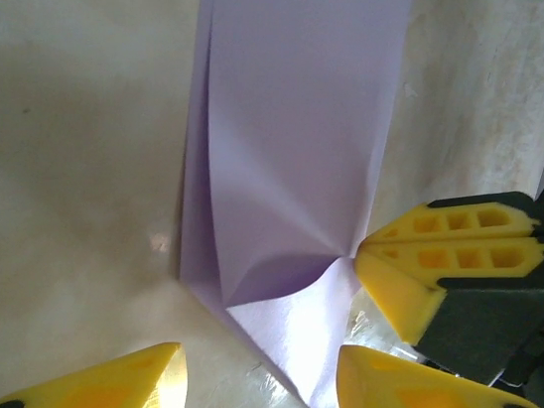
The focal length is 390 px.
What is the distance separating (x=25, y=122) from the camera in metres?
0.068

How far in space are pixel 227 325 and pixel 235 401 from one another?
0.035 metres

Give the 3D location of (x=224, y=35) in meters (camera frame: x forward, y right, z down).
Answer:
(0.096, -0.011, -0.041)

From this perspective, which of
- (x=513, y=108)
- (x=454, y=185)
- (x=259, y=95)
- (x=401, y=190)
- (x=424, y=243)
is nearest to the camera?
(x=259, y=95)

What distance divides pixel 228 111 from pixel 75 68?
1.55 inches

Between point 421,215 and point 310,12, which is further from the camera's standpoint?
point 421,215

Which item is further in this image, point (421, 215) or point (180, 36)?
point (421, 215)

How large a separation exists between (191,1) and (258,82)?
0.028 metres

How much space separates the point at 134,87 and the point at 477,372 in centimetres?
15.4

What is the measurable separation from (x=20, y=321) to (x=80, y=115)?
0.043m

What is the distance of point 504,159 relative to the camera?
346 mm

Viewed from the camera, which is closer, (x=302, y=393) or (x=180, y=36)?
(x=180, y=36)

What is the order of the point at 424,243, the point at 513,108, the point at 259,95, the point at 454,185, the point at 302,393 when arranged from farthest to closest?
the point at 513,108 → the point at 454,185 → the point at 302,393 → the point at 424,243 → the point at 259,95

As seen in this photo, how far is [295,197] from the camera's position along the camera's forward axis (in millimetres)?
133

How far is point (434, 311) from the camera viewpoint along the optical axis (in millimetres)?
135

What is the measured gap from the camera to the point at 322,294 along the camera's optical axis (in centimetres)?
16.3

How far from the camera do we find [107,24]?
7.5cm

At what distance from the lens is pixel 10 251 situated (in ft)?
0.232

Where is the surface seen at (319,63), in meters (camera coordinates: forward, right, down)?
(0.125, 0.015, -0.044)

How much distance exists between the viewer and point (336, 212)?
0.512 ft

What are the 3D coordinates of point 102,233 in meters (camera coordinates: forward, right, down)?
(0.084, -0.037, 0.007)

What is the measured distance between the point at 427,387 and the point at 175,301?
65mm

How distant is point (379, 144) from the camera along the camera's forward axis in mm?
168
